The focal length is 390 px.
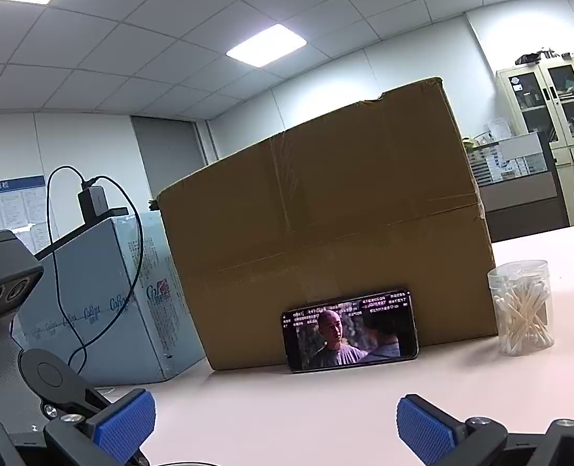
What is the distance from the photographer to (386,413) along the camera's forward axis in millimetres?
286

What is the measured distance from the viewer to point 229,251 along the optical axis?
505 mm

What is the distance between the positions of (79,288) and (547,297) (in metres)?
0.682

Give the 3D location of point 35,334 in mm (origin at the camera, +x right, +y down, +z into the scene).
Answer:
(-564, 204, 731)

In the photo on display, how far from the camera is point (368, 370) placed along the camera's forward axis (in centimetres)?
39.1

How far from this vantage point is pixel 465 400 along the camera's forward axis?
264 millimetres

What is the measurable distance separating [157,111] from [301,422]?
13.842 feet

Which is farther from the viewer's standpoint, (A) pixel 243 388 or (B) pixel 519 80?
(B) pixel 519 80

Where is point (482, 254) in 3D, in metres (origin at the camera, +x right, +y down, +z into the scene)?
(0.197, 0.016, 0.365)

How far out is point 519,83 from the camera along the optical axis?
2.919 metres

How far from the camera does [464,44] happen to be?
3.389 m

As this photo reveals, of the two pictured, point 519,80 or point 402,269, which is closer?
point 402,269

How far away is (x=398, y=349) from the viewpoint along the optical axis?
39.2 cm

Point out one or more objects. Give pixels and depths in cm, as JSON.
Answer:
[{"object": "cabinet", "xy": [560, 140], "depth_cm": 280.8}]

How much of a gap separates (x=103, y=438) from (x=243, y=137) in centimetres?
474.4

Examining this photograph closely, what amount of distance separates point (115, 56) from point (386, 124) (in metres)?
2.930

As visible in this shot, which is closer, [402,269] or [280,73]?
[402,269]

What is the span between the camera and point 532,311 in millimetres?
303
